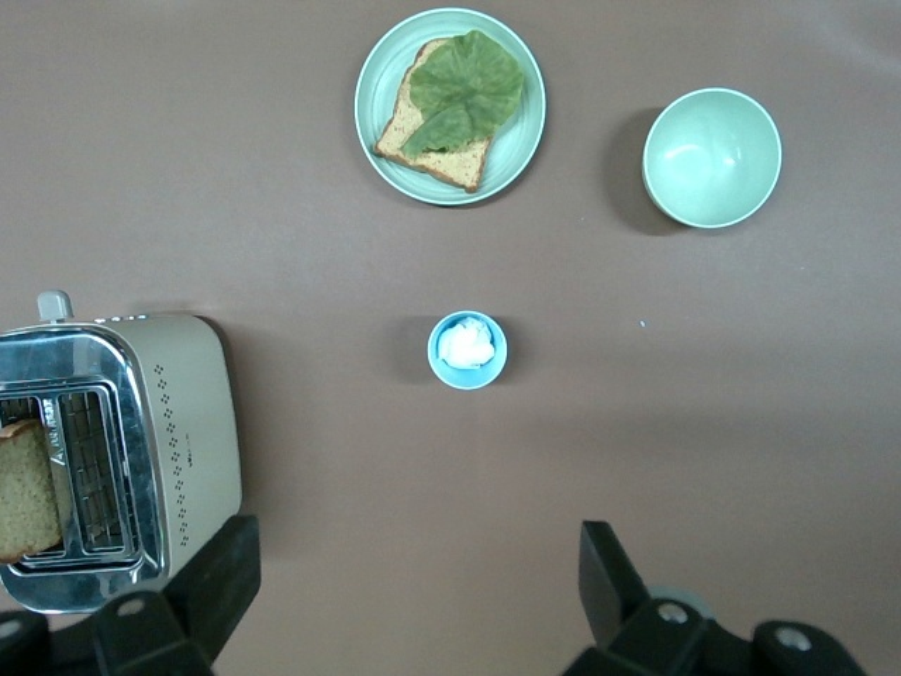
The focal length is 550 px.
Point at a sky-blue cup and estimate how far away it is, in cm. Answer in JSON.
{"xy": [465, 379], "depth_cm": 58.1}
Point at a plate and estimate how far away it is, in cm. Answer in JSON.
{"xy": [392, 55], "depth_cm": 57.5}
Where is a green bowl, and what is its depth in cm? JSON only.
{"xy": [711, 161], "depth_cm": 57.5}
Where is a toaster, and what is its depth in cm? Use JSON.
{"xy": [130, 393], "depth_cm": 45.1}
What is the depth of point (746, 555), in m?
0.629
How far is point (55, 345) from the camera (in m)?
0.446
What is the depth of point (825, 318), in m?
0.600
